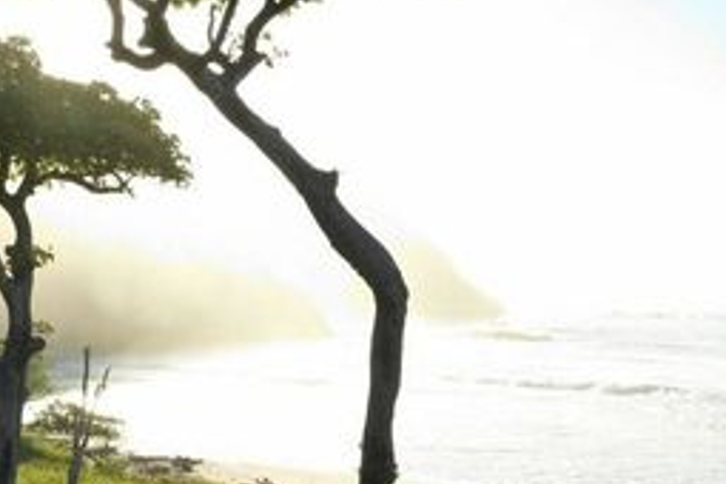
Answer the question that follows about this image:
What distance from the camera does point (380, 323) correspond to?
9750 millimetres

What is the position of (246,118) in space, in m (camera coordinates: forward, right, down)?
(10.15, -1.05, -1.11)

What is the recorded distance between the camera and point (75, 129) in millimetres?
15332

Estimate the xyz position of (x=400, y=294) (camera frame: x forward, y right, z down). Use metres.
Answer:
(9.66, 0.30, 0.44)

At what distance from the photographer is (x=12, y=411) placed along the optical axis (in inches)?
581

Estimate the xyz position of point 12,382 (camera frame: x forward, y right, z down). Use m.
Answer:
(14.81, -4.61, 1.85)

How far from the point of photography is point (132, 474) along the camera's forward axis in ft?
151

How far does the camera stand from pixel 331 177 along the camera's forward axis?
9641mm

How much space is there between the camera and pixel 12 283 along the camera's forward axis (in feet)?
49.0

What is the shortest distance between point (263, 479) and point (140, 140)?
108 ft

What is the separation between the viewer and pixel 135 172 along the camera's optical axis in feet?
55.7

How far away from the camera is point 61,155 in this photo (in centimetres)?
1571

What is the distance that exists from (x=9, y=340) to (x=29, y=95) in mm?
3288

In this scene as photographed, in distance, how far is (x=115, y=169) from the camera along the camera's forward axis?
1658 centimetres
